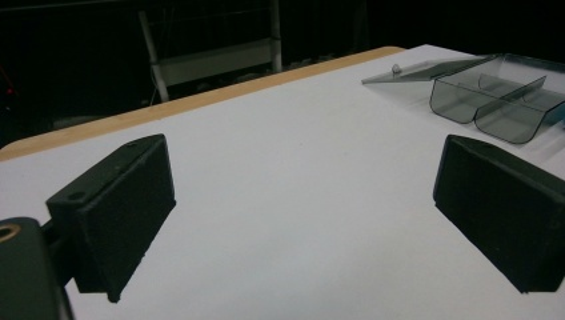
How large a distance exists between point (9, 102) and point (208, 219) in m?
1.90

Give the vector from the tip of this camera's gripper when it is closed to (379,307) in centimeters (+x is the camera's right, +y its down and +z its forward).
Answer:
(5.1, 9.1, 7.1)

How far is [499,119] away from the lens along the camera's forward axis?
33.4 centimetres

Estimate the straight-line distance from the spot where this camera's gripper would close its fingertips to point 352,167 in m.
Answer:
0.20

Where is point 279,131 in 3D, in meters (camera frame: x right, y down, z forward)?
(-0.005, -0.037, 0.371)

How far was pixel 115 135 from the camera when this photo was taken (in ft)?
1.25

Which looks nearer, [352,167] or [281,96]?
[352,167]

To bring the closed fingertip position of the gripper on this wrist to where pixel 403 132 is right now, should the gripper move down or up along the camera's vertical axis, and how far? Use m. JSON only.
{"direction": "up", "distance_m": 0.036}

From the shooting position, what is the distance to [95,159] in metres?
0.33

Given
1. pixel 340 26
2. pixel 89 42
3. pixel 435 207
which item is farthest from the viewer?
pixel 340 26

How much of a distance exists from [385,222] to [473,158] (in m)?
0.17

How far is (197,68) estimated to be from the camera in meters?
1.68

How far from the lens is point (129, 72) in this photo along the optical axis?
1712 mm

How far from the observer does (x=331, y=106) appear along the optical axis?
0.42m

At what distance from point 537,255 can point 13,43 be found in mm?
2119

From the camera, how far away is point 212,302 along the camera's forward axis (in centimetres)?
19.0

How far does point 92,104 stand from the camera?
1736 mm

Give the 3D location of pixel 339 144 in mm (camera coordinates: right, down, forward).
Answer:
(66, -18, 340)

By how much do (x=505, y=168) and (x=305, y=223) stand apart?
181 millimetres

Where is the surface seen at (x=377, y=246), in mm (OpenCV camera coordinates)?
(73, 66, 221)

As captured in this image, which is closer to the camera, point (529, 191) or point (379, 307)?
point (529, 191)

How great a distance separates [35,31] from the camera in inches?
58.56

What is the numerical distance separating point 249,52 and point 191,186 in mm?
1570

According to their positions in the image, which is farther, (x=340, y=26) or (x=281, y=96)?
(x=340, y=26)

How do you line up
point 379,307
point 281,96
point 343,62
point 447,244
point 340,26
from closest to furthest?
1. point 379,307
2. point 447,244
3. point 281,96
4. point 343,62
5. point 340,26

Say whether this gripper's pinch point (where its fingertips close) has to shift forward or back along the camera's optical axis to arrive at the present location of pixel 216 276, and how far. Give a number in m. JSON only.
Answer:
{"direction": "forward", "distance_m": 0.093}

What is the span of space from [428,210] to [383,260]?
0.07 m
